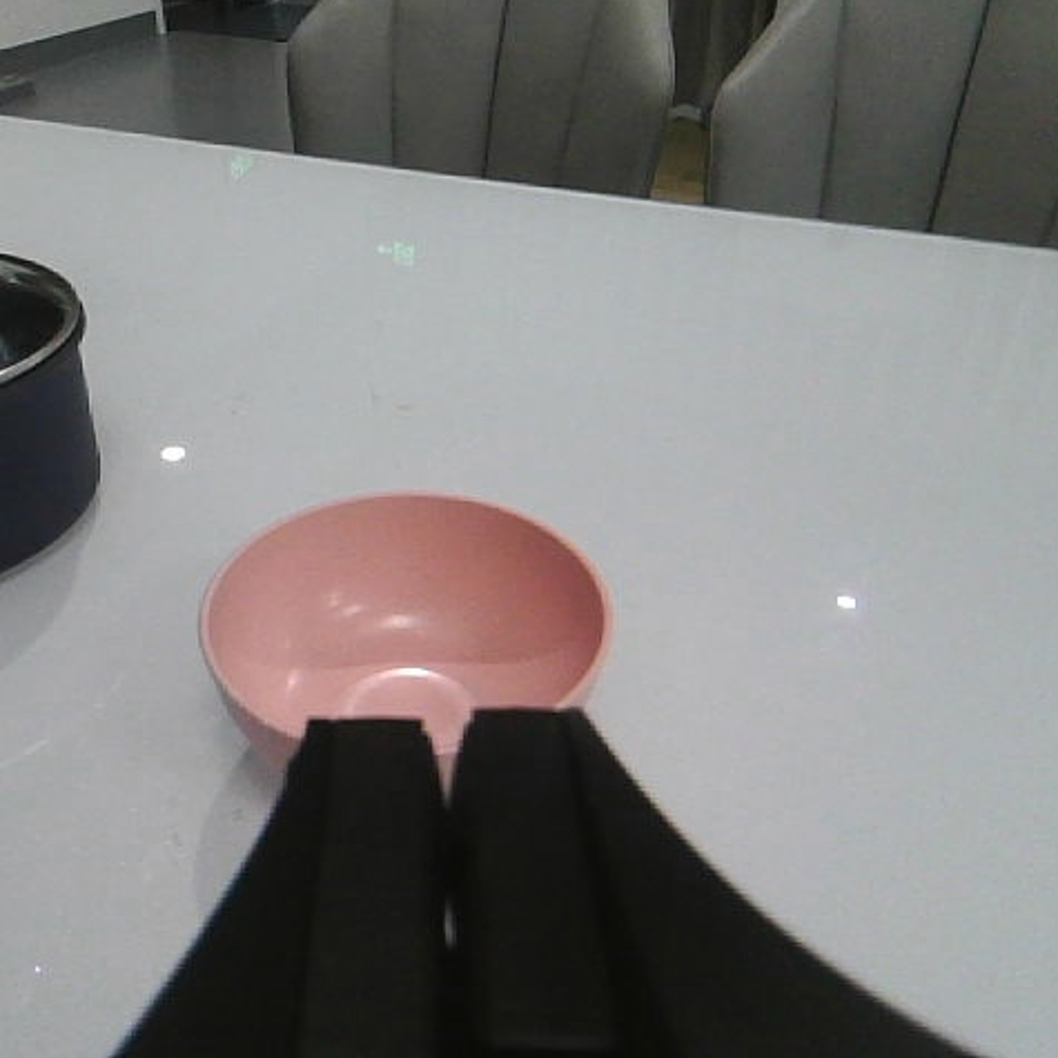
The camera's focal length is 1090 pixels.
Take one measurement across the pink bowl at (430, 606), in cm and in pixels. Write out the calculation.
Physical size: about 13.3 cm
Edges: (201, 625), (606, 635)
Size in the image = sqrt((606 - 201)^2 + (635 - 625)^2) = 405 px
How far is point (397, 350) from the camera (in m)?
0.661
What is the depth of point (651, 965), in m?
0.075
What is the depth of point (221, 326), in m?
0.686
